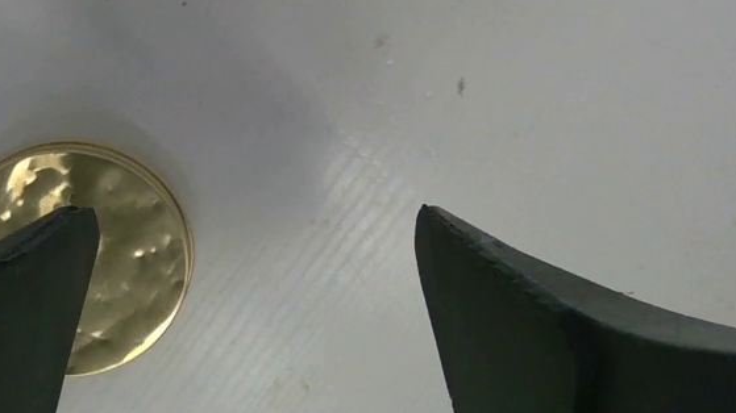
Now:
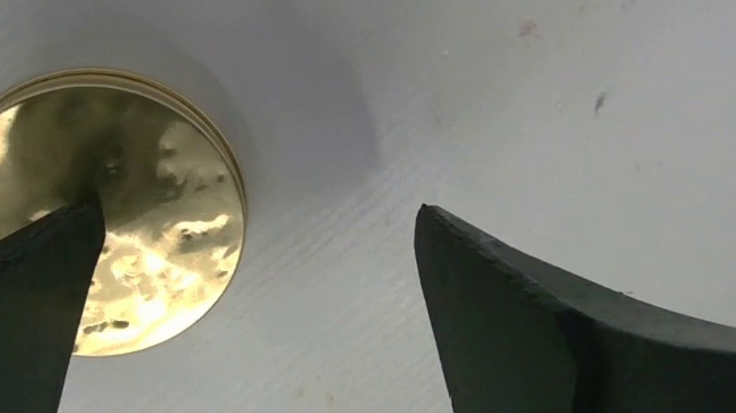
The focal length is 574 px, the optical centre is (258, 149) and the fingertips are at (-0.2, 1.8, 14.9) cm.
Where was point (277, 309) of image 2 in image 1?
[236, 313]
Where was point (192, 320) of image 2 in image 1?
[161, 331]
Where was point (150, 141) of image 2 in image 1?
[94, 187]
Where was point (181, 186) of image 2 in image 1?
[126, 219]
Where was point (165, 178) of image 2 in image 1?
[112, 214]
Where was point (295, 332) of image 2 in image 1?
[257, 331]
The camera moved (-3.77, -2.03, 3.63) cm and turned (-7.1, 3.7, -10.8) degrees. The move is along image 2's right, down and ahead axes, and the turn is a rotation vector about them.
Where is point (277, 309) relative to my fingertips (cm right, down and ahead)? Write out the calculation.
Match in image 1: (236, 313)
Lens distortion: small
With the camera's turn undone = (236, 313) rotated by (7.1, -3.7, 10.8) degrees = (177, 229)
Disparity in x = 177 - 277 = -100 px
Pixels from centre = 177 - 258 = -81 px
Depth = (focal length × move right - pixels from centre × move ahead) / disparity = (574 × (-3.77) - (-81) × 3.63) / (-100) = (-2163.98 - (-294.03)) / (-100) = -1869.95 / (-100) = 18.7 cm
Right of the camera = (x - centre x) × depth / focal length = (277 - 258) × 18.7 / 574 = 0.6 cm
Down from the camera = (y - centre y) × depth / focal length = (309 - 149) × 18.7 / 574 = 5.2 cm
From the fingertips = (right, down, depth) - fingertips = (0.6, 5.2, 18.7) - (-0.2, 1.8, 14.9) = (0.8, 3.4, 3.8) cm
Between the fingers? no
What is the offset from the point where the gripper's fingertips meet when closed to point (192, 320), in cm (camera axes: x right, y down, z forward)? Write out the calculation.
Match in image 1: (161, 331)
Lens distortion: small
With the camera's turn undone = (161, 331) rotated by (7.1, -3.7, 10.8) degrees = (100, 233)
Disparity in x = 100 - 192 = -92 px
Pixels from centre = 100 - 258 = -158 px
Depth = (focal length × move right - pixels from centre × move ahead) / disparity = (574 × (-3.77) - (-158) × 3.63) / (-92) = (-2163.98 - (-573.54)) / (-92) = -1590.44 / (-92) = 17.3 cm
Right of the camera = (x - centre x) × depth / focal length = (192 - 258) × 17.3 / 574 = -2.0 cm
Down from the camera = (y - centre y) × depth / focal length = (320 - 149) × 17.3 / 574 = 5.2 cm
From the fingertips = (right, down, depth) - fingertips = (-2.0, 5.2, 17.3) - (-0.2, 1.8, 14.9) = (-1.8, 3.4, 2.4) cm
Between the fingers? no
